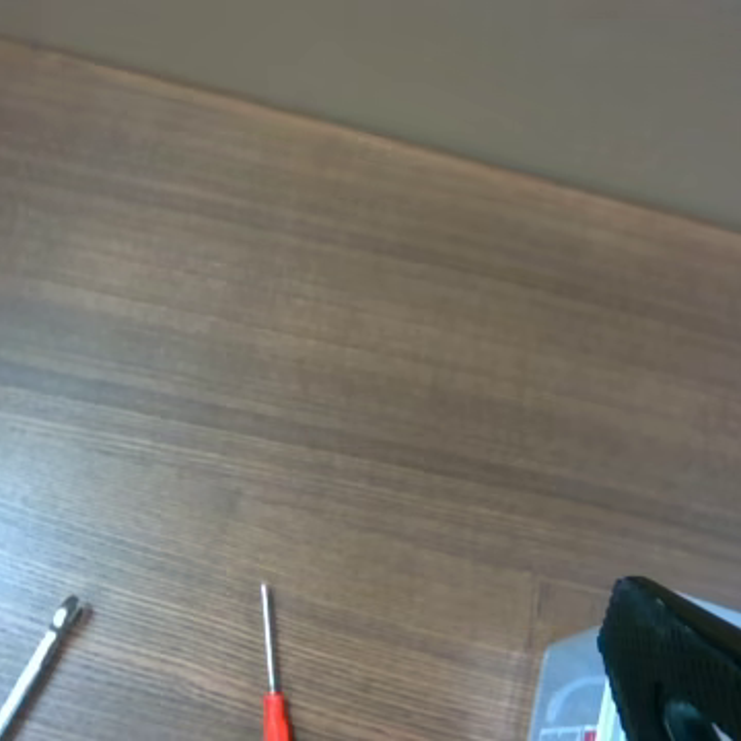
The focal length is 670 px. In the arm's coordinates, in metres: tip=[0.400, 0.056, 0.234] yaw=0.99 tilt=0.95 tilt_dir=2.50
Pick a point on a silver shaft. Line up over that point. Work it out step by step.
Silver shaft: at (71, 610)
Where the gripper would land: (249, 690)
Gap right in the picture: about -0.088 m
Gap up in the picture: about 0.033 m
Picture right, in the arm's axes = (cos(yaw), sin(yaw)) = (cos(0.99), sin(0.99)) = (0.549, 0.836)
Picture up, in the arm's axes = (-sin(yaw), cos(yaw)) = (-0.836, 0.549)
Move = gap right * picture right + gap up * picture up = -0.088 * (0.549, 0.836) + 0.033 * (-0.836, 0.549) = (-0.076, -0.055) m
New position = tip + move = (0.400, 0.056) + (-0.076, -0.055) = (0.324, 0.001) m
Distance to move = sqrt((-0.076)^2 + (-0.055)^2) = 0.094 m
Lined up before moving (within 0.02 m)? 0.094 >= 0.02, so no
